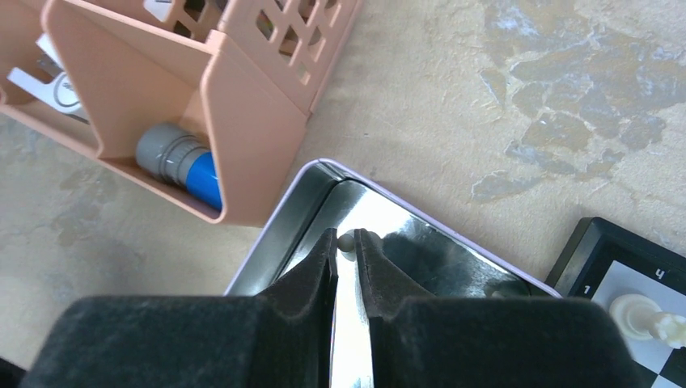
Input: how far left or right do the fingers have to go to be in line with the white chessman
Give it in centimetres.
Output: Right by 11.2 centimeters
